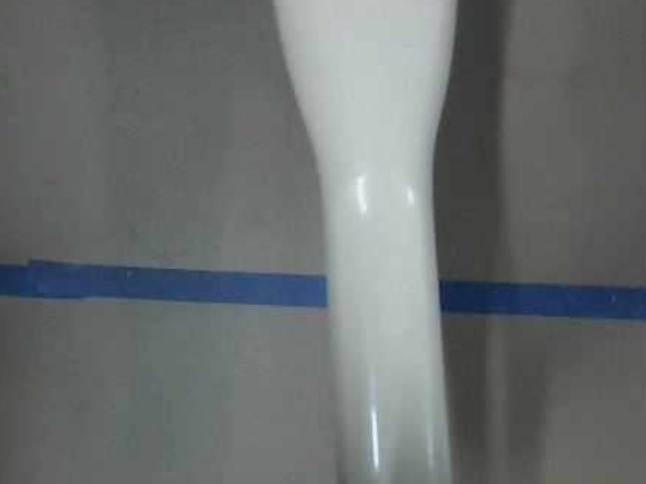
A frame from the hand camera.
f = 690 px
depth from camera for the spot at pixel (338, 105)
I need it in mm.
I'd say 145 millimeters.
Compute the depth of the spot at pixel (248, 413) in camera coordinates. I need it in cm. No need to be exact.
I'd say 21 centimeters.
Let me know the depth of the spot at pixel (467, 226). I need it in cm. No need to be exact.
Approximately 20 centimeters.
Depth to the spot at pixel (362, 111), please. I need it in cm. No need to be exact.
Looks like 14 centimeters.
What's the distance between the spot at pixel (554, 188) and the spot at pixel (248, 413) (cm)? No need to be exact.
~11 centimeters
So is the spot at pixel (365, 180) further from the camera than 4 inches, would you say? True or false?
True
